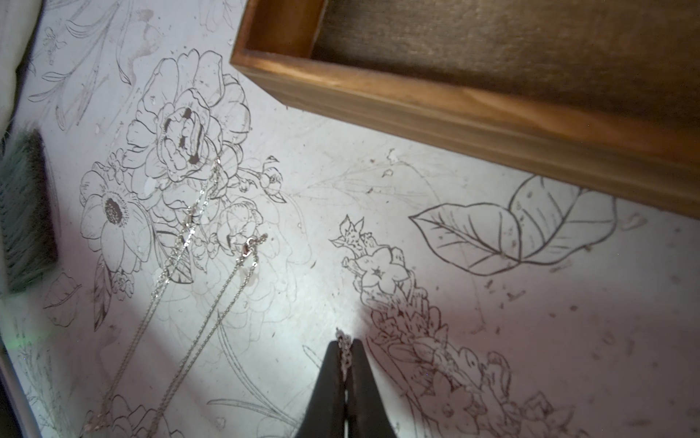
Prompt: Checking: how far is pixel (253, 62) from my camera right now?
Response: approximately 0.090 meters

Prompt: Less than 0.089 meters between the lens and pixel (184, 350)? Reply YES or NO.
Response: NO

